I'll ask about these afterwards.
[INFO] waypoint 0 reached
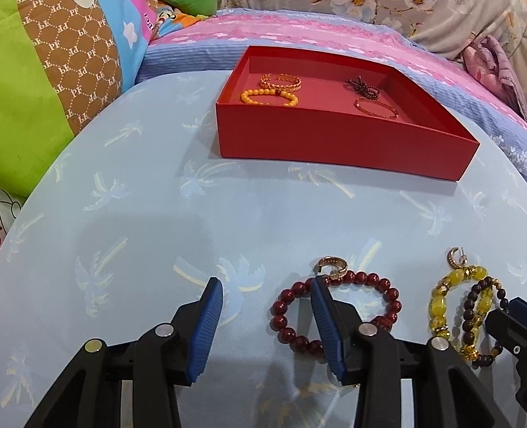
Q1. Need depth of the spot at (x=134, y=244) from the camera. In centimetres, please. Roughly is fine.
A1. approximately 14 centimetres

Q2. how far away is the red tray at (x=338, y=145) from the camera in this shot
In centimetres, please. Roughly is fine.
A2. approximately 18 centimetres

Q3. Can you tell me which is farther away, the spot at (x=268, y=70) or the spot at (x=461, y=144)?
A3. the spot at (x=268, y=70)

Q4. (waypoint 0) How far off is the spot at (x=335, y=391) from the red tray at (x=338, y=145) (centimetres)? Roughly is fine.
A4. approximately 17 centimetres

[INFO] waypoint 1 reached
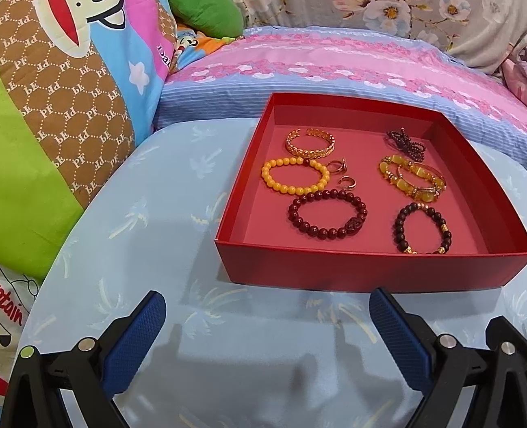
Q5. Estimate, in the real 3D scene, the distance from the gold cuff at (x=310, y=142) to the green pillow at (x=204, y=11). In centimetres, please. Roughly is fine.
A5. approximately 68 centimetres

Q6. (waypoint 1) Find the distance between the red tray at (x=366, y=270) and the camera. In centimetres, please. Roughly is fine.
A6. approximately 13 centimetres

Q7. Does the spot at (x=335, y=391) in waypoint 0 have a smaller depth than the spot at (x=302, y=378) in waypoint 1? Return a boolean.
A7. true

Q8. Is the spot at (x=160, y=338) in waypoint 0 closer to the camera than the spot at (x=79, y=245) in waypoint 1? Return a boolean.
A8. true

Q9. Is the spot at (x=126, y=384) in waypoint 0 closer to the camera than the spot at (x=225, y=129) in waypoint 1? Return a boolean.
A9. true

